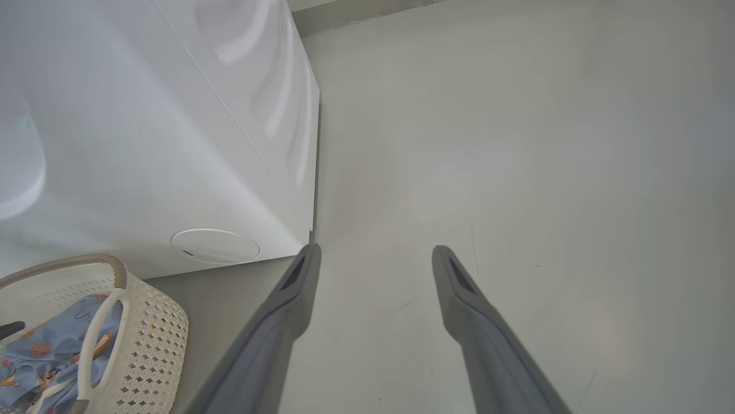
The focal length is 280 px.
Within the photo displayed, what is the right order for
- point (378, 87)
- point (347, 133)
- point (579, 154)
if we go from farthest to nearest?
1. point (378, 87)
2. point (347, 133)
3. point (579, 154)

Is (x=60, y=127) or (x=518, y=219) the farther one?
(x=518, y=219)

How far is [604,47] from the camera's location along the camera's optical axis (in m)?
0.527

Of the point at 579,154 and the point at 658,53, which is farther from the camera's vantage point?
the point at 658,53

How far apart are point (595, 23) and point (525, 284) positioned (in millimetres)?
612

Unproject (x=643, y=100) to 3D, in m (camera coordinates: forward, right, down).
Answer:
(0.438, 0.444, -0.170)

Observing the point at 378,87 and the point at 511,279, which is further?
the point at 378,87

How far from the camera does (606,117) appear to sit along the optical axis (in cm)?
43.6

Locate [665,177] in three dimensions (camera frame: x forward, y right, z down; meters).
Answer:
(0.360, 0.396, -0.038)

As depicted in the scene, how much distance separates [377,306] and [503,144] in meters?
0.320

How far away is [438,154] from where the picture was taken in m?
0.475

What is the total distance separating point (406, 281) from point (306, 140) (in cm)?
28.5

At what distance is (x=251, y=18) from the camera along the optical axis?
0.339 m

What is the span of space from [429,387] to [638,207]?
1.124 feet

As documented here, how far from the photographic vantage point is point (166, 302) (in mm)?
373

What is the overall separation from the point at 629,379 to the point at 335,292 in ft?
1.069

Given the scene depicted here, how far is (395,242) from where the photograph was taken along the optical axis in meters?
0.403

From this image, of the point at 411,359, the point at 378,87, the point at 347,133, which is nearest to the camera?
the point at 411,359

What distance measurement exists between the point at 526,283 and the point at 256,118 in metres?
0.367

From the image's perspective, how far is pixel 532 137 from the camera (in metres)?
0.448

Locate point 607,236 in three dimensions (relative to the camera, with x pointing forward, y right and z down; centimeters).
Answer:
(33.9, 29.2, 3.8)

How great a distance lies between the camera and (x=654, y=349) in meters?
0.266

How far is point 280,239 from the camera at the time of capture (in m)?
0.367
